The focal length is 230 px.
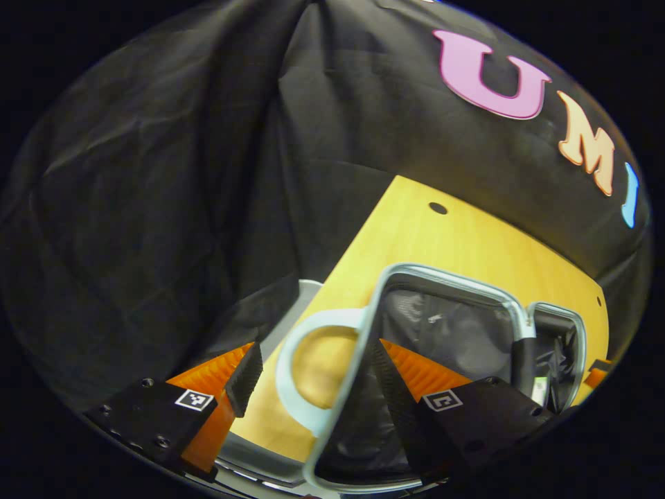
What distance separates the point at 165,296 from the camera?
1.272 ft

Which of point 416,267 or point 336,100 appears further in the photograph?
point 336,100

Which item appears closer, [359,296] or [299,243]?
[359,296]

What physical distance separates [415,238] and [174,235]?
481 millimetres

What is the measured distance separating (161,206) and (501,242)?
2.519 feet

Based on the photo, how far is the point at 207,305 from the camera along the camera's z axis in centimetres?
52.4

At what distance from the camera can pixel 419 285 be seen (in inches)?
9.99

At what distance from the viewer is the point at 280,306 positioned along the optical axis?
0.875 metres

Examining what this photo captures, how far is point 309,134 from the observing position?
1.907 ft

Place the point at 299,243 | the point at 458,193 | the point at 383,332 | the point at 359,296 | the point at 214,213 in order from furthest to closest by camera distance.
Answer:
the point at 299,243
the point at 458,193
the point at 214,213
the point at 359,296
the point at 383,332

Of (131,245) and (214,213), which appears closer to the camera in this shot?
(131,245)

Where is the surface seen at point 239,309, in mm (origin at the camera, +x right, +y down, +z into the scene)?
(-302, 222, 653)

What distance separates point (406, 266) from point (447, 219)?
0.311 meters

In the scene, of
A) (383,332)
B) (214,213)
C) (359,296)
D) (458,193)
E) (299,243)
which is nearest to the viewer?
(383,332)

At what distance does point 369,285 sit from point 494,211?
56.0 cm

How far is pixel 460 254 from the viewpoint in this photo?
0.379m

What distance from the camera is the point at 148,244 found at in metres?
0.323

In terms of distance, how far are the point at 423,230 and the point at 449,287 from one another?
20.2 centimetres

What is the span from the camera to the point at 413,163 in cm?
57.7

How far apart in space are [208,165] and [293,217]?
412mm

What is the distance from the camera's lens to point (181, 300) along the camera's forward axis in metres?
0.434

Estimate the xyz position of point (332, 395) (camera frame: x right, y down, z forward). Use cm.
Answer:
(0.2, 15.5, 16.6)

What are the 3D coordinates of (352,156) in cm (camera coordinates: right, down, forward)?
(6.5, -32.2, 62.1)
